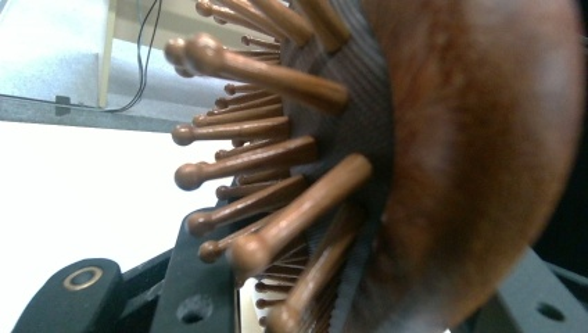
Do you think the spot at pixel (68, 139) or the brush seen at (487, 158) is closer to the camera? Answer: brush seen at (487, 158)
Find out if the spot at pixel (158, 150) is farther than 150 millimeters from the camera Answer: Yes.
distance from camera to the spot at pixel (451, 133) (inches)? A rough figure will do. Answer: 2
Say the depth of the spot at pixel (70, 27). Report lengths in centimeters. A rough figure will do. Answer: 179
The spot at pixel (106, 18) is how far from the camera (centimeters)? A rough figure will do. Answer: 117
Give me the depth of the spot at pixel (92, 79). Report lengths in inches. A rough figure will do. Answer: 58
